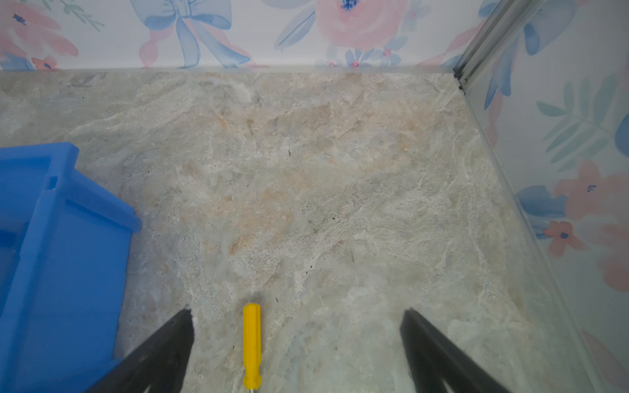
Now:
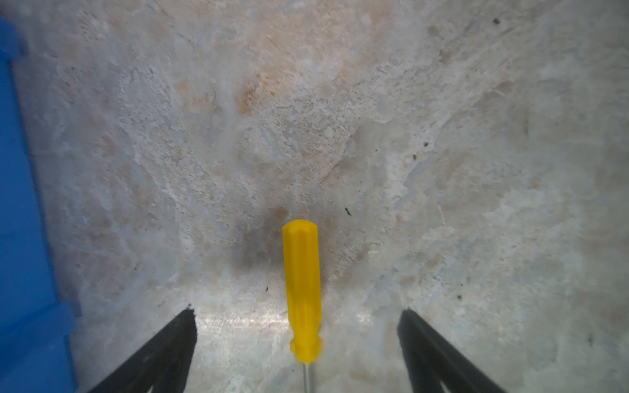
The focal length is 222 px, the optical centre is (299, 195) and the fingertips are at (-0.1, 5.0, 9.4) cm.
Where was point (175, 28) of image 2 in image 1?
[207, 220]
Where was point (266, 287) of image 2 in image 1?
[233, 345]
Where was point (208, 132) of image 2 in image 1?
[214, 262]
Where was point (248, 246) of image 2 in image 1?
[225, 321]
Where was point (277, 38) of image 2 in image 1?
[248, 224]
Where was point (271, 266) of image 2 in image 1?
[236, 332]
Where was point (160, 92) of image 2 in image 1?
[195, 245]
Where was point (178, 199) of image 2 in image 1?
[194, 295]
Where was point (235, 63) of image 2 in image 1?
[230, 233]
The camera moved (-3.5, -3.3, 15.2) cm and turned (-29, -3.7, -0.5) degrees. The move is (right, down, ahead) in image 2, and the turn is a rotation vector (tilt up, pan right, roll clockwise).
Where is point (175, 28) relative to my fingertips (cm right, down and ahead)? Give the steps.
Match in image 1: (207, 220)
Lens distortion: small, but non-square pixels can throw off triangulation
Depth by eye ~ 11.2 cm
Right of the camera ~ -6.3 cm
Down from the camera ~ -7.9 cm
Offset = (right, down, depth) - fingertips = (-6.3, -7.9, 11.2) - (-0.1, 5.0, 9.4) = (-6.2, -12.9, 1.8) cm
Between the fingers? no
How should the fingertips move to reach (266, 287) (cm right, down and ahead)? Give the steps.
Match in image 1: (233, 345)
Lens distortion: small, but non-square pixels can throw off triangulation
Depth by eye ~ 12.4 cm
Right of the camera ~ -1.9 cm
Down from the camera ~ 4.8 cm
Offset = (right, down, depth) - fingertips = (-1.9, 4.8, 12.4) - (-0.1, 5.0, 9.4) = (-1.8, -0.2, 3.0) cm
Between the fingers? no
